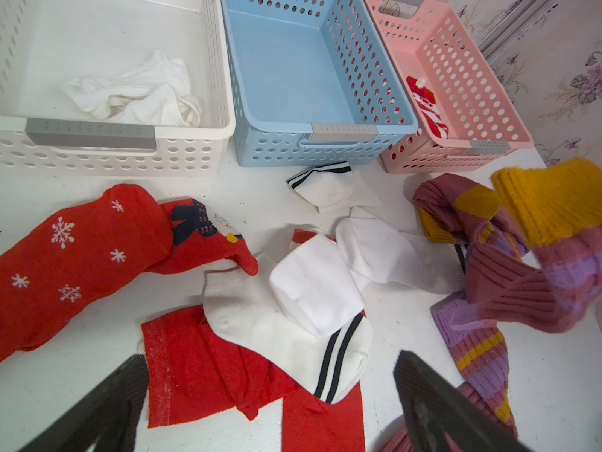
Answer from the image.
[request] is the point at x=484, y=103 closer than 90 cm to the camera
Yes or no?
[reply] yes
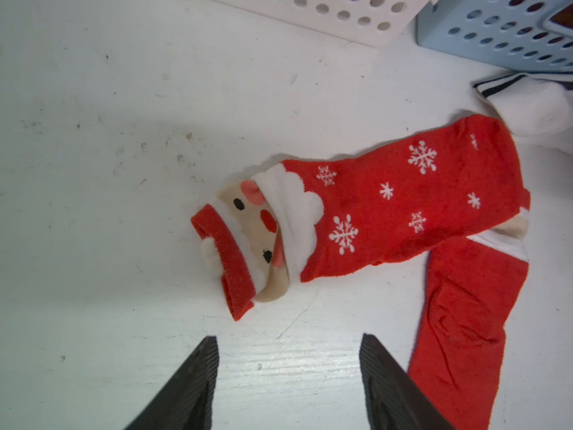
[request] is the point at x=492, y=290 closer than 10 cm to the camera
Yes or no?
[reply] no
